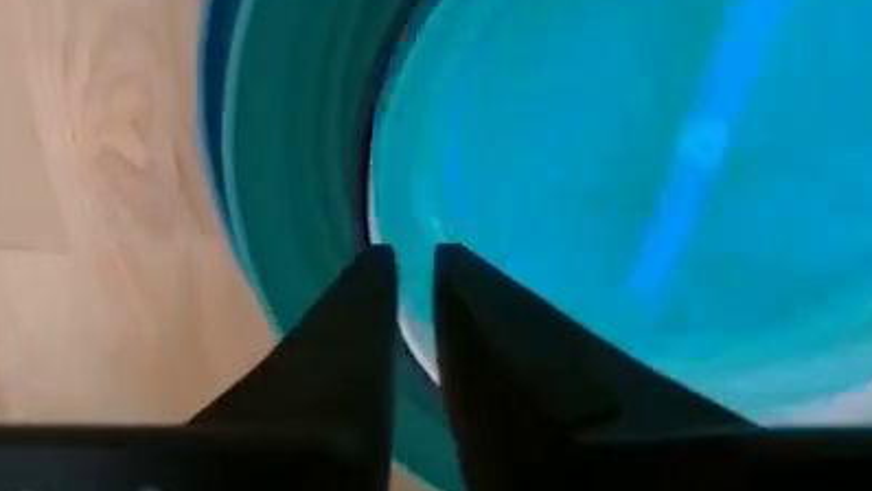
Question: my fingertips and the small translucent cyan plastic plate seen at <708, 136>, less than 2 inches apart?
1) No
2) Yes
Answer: 1)

